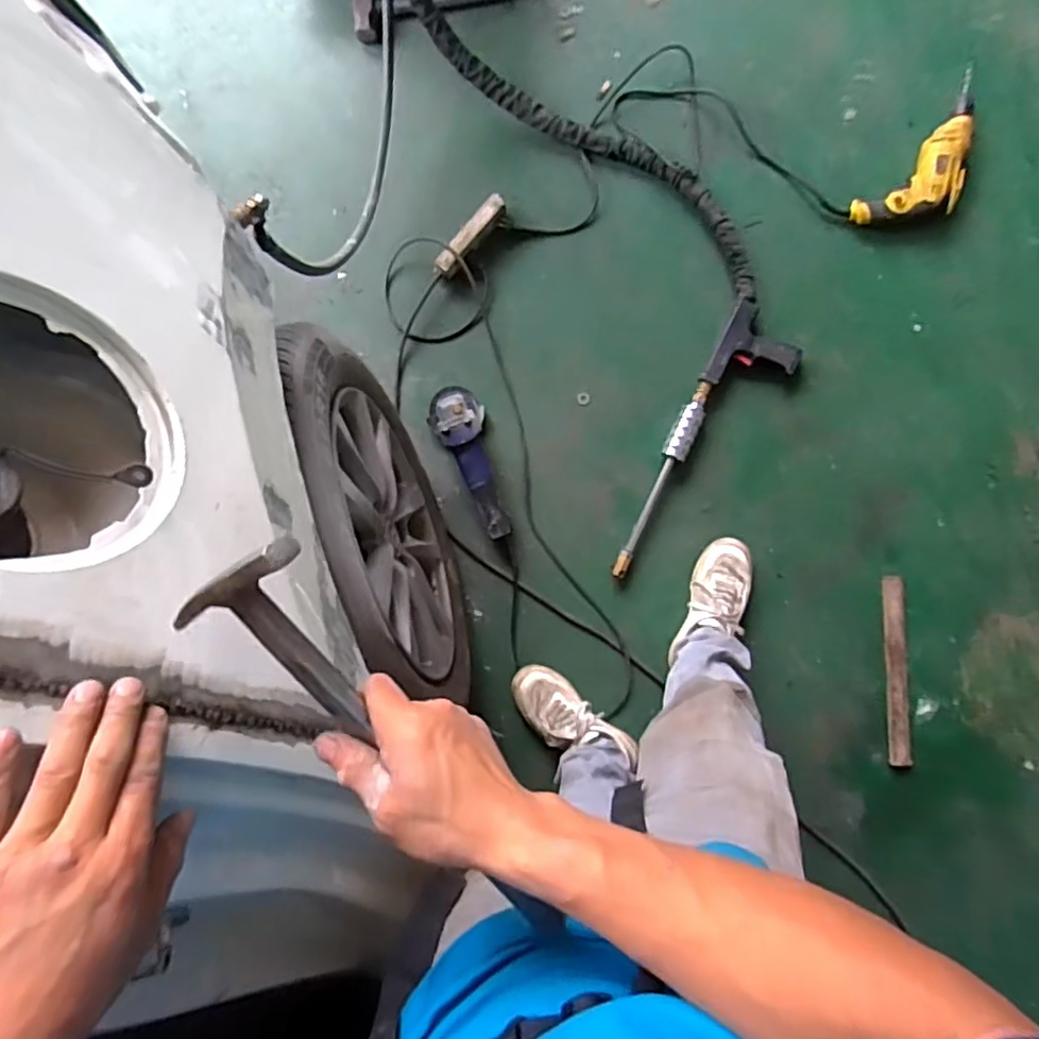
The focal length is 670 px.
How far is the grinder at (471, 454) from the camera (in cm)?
121.0
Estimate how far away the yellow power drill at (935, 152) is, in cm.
123.1
